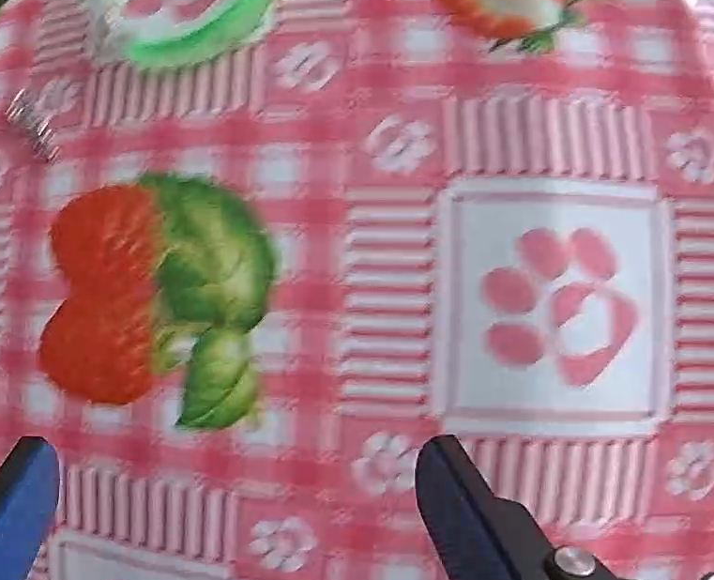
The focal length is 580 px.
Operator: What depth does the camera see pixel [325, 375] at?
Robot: About 16.8 cm
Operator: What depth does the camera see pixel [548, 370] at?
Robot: About 15.9 cm
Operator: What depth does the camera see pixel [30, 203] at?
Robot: About 18.8 cm
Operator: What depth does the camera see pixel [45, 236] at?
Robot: About 18.5 cm
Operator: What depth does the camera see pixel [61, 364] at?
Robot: About 17.9 cm
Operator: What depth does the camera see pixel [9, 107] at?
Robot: About 19.2 cm
